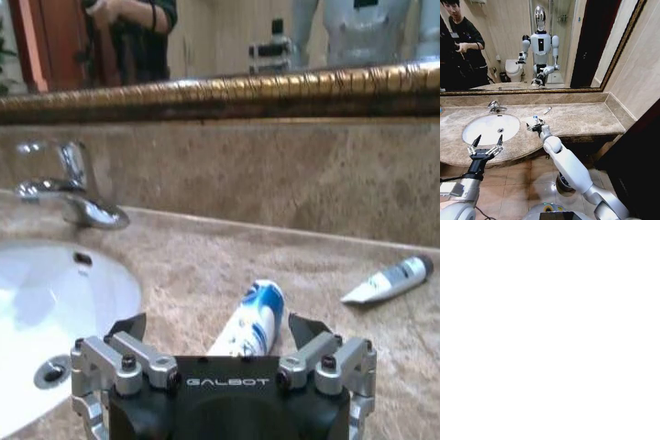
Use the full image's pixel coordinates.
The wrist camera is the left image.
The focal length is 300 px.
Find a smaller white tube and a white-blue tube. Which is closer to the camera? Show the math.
Smaller white tube: at (387, 279), depth ≈ 31.8 cm
White-blue tube: at (253, 317), depth ≈ 25.3 cm
Depths: 25.3 < 31.8
Closer: white-blue tube
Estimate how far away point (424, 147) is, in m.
0.372
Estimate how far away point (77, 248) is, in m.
0.527
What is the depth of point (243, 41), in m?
2.629
